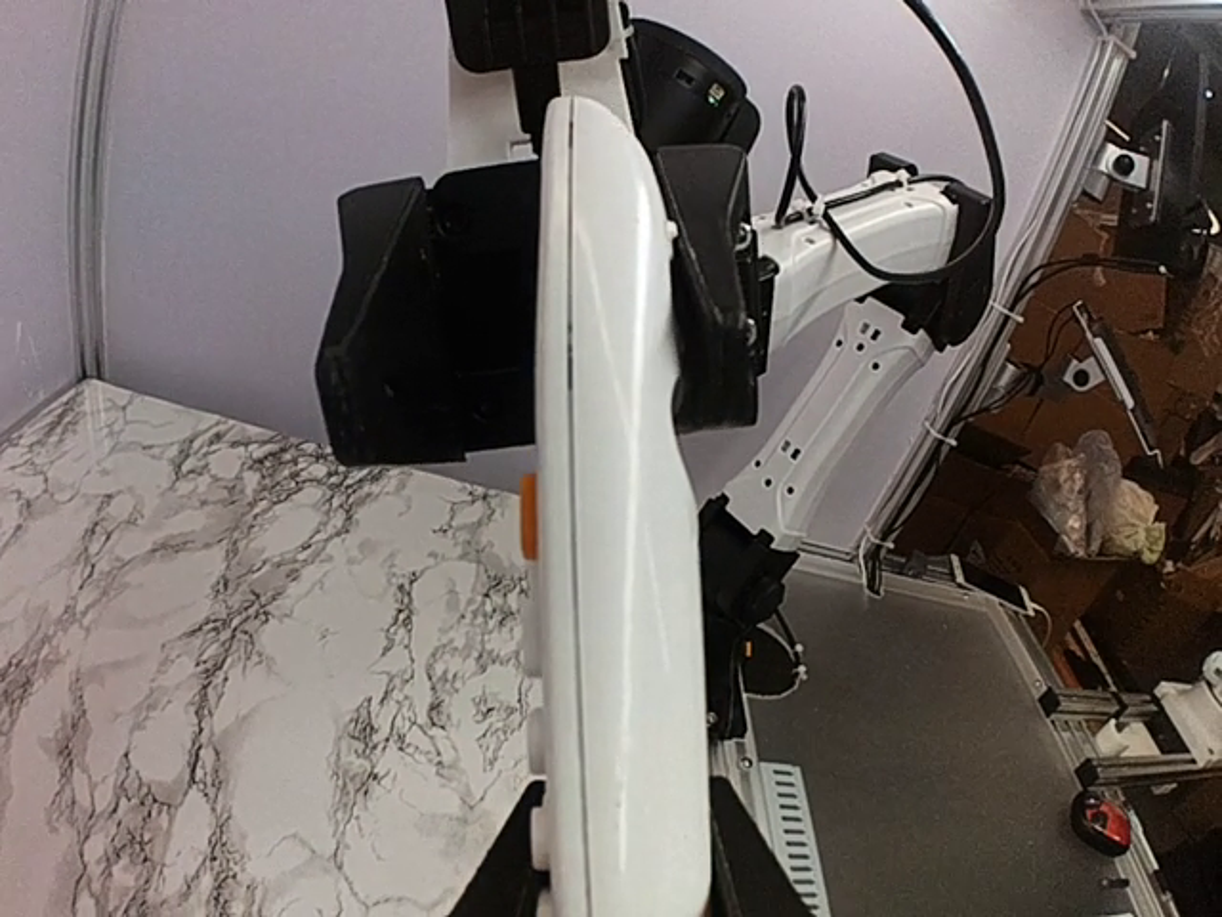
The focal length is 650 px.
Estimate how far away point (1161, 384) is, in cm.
191.4
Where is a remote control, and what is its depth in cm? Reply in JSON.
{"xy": [611, 535], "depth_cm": 6.8}
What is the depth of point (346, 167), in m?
0.55
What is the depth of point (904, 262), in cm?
34.8
